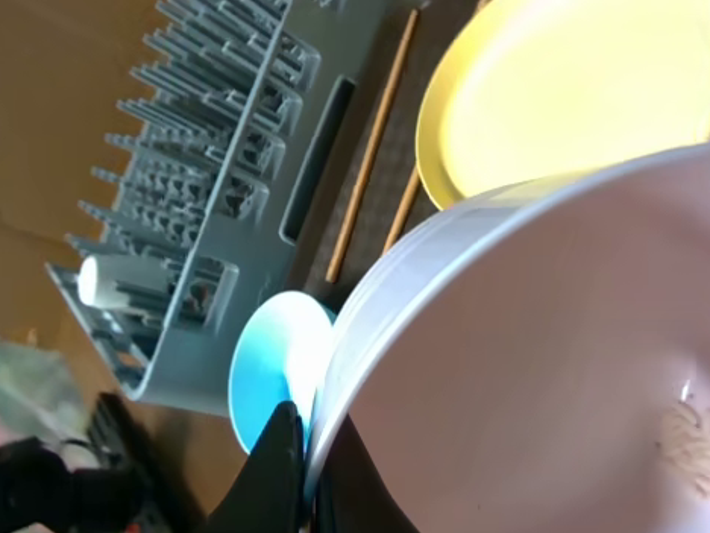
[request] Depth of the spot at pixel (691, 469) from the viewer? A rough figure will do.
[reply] Looks like 13 centimeters.
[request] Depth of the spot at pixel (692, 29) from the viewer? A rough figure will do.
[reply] Looks like 26 centimeters.
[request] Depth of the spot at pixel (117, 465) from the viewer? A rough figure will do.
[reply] Looks like 52 centimeters.
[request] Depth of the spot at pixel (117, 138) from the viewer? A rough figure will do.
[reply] Looks like 72 centimeters.
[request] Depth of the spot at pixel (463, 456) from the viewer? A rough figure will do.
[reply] Looks like 13 centimeters.
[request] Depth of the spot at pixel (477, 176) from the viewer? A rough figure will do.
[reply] Looks like 32 centimeters.
